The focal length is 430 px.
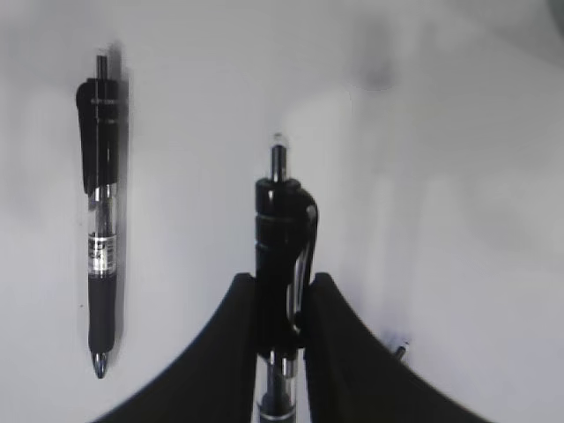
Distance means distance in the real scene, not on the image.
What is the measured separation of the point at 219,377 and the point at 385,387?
26mm

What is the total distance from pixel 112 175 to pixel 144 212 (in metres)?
0.02

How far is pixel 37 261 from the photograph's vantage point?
20.1 centimetres

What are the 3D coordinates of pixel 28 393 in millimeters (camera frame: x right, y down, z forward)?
(-129, 100, 219)

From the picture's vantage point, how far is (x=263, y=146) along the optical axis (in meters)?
0.19

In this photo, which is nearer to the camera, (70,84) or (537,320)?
(70,84)

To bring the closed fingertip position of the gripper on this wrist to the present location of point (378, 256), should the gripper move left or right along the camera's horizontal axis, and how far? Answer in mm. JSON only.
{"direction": "right", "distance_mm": 45}

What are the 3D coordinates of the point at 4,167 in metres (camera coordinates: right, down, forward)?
(-0.121, -0.011, 0.189)

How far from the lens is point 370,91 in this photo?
181 mm

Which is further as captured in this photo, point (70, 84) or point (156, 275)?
point (156, 275)

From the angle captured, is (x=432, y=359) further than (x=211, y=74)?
Yes

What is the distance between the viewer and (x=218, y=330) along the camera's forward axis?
86 millimetres

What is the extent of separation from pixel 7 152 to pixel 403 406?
191 mm

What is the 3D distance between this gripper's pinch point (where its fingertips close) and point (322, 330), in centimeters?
3.6

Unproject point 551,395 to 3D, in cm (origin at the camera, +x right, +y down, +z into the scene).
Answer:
(13.7, 10.3, 22.2)

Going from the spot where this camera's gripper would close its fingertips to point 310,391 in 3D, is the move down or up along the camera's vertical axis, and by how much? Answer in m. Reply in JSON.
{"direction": "down", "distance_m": 0.022}

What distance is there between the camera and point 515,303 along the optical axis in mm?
208

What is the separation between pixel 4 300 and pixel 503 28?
0.25m

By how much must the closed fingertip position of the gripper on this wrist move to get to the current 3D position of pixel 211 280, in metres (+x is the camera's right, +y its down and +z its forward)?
(-0.033, 0.015, 0.083)

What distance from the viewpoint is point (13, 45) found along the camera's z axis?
17.5cm

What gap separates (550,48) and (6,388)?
296mm

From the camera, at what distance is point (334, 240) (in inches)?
7.84

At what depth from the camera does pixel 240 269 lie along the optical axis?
202mm

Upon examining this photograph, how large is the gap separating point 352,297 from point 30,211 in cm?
15.2

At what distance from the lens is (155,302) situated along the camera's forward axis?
0.21 metres
